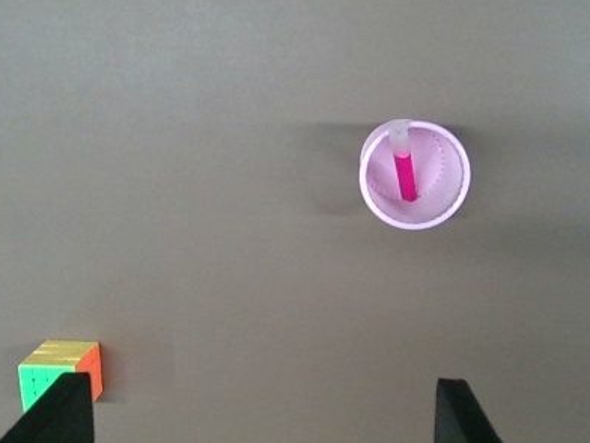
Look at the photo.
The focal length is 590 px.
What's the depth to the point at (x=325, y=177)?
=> ~0.579 m.
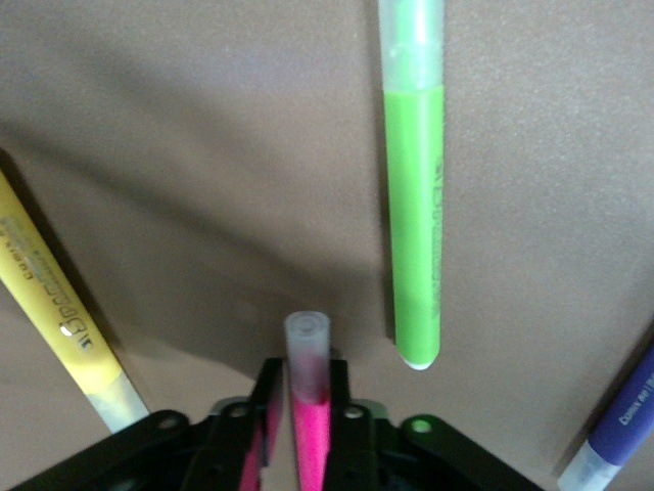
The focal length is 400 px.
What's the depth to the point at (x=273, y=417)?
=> ~0.140 m.
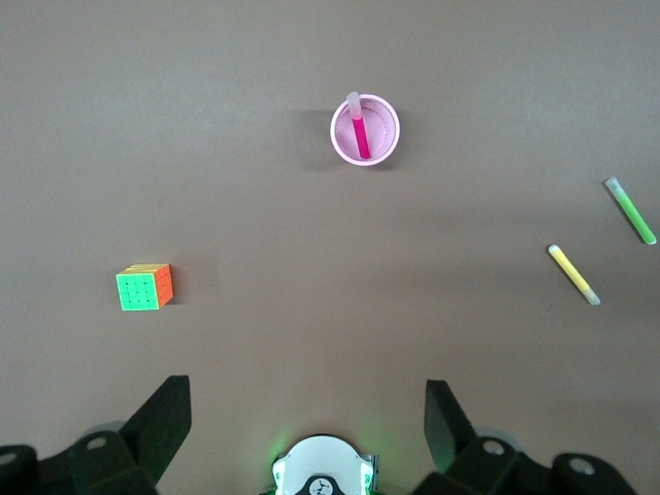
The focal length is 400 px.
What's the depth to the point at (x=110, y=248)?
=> ~0.656 m.
